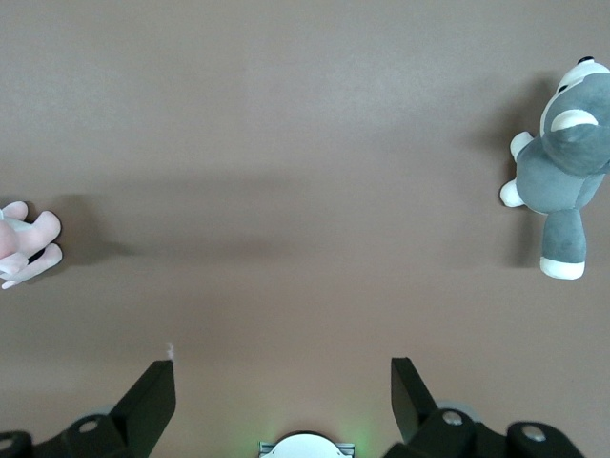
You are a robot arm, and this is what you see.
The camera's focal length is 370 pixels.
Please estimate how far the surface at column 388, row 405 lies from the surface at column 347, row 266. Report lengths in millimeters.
284 mm.
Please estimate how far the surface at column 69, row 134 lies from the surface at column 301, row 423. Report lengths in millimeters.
639 mm.
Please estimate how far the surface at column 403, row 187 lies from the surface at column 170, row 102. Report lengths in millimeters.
376 mm.
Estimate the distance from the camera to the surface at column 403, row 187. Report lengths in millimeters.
572 mm.
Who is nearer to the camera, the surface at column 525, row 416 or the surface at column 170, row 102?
The surface at column 170, row 102.
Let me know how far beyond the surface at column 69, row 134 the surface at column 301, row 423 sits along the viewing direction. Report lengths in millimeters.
130 mm.
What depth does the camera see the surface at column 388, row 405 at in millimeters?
678 mm.
